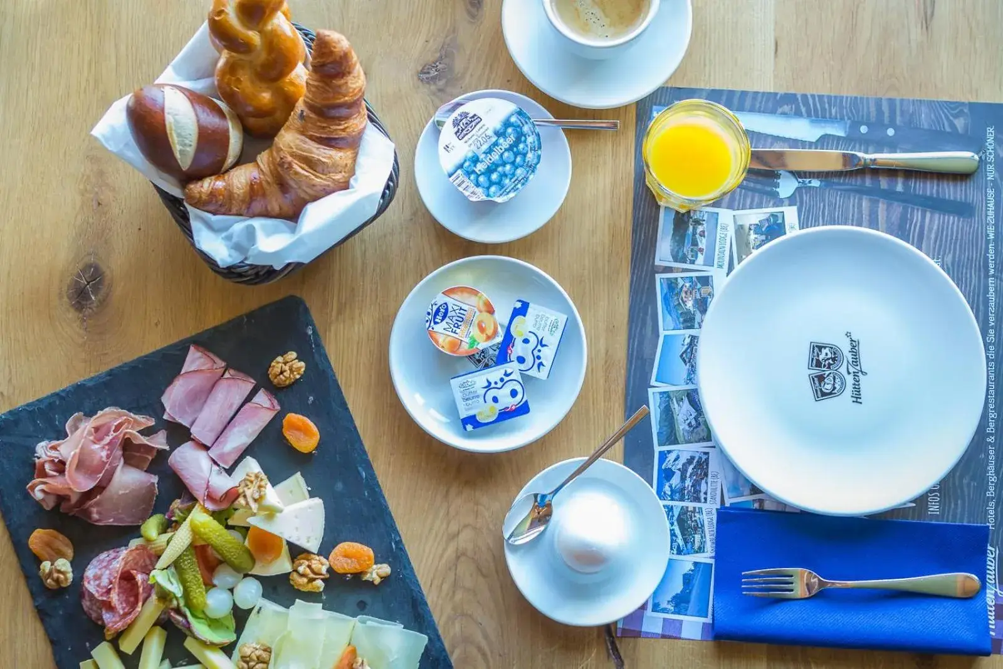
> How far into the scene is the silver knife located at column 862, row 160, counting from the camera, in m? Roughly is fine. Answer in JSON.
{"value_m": 0.88}
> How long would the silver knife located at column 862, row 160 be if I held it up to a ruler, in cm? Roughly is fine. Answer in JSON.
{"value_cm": 18}
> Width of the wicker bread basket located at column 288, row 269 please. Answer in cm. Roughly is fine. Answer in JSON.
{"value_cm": 17}
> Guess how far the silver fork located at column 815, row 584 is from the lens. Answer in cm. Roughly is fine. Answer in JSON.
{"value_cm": 85}
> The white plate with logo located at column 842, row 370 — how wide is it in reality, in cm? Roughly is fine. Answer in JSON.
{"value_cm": 23}
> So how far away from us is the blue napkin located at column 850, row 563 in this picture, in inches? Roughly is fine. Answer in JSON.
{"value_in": 34}
